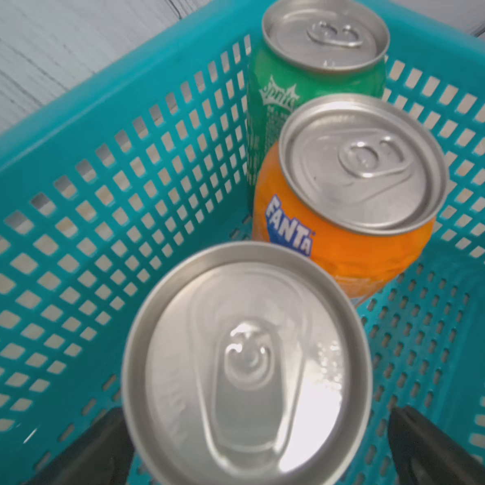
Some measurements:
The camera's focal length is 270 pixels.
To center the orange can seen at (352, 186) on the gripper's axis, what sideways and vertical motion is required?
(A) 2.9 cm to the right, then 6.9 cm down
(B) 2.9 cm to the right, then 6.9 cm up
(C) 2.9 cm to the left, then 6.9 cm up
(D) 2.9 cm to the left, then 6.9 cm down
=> (B)
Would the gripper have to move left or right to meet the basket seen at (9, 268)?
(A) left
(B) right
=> (A)
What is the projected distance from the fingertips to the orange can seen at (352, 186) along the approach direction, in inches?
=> 0.8 in
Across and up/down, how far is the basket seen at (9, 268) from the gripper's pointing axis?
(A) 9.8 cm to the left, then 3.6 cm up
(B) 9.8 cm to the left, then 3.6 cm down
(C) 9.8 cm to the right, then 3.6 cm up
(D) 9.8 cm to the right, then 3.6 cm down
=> (A)
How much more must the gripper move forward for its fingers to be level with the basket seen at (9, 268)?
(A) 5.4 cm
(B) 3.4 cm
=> (B)
